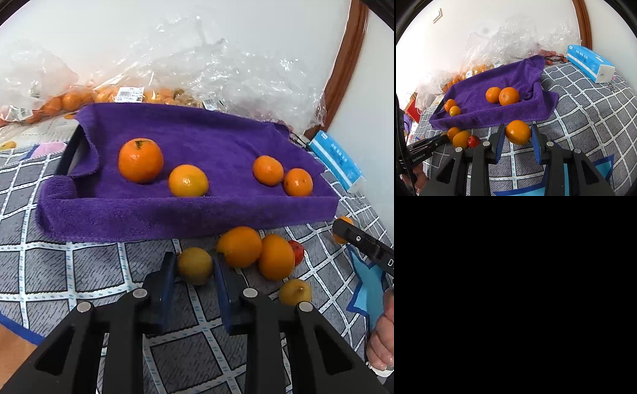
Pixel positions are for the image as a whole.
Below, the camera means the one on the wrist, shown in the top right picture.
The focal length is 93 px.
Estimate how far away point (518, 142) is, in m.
0.101
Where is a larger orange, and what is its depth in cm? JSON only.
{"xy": [518, 132], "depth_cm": 10.0}
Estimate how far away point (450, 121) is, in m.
0.166
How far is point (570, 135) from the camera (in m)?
0.112
